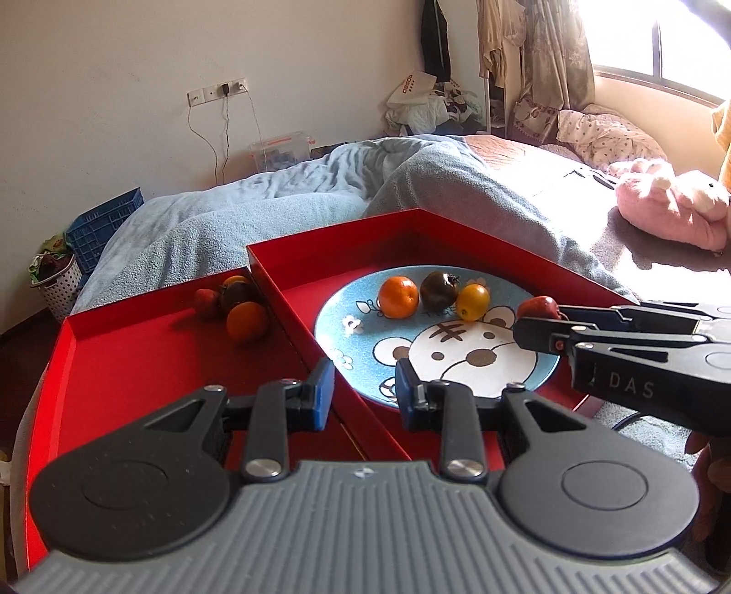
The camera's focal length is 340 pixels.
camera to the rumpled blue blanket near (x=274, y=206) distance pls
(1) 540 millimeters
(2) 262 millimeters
1
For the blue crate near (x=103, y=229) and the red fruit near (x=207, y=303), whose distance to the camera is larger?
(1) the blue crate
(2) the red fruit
1
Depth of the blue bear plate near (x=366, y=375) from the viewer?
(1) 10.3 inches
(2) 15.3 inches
1
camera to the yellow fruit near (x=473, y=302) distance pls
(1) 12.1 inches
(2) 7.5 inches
1
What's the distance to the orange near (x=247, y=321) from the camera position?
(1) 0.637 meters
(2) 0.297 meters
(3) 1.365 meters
2
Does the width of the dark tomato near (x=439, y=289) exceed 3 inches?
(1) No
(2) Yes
1
